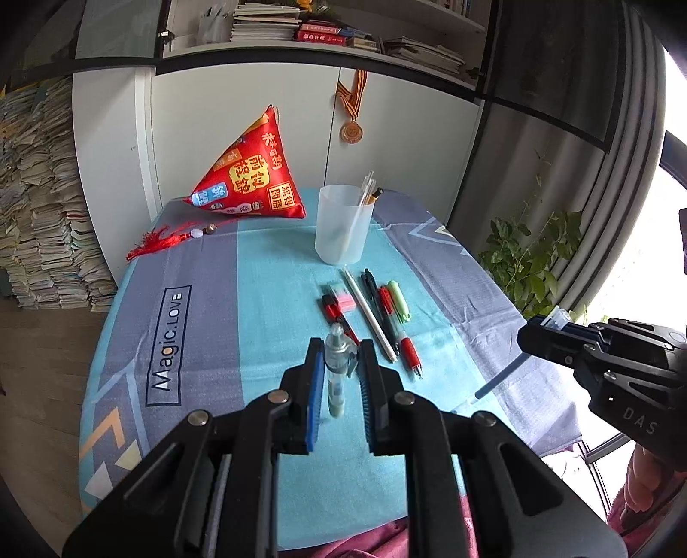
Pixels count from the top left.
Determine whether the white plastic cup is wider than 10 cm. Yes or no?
no

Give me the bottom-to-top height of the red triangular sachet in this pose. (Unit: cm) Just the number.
15.6

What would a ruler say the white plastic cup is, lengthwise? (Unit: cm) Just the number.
11.7

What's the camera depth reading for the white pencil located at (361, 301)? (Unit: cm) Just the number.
31.8

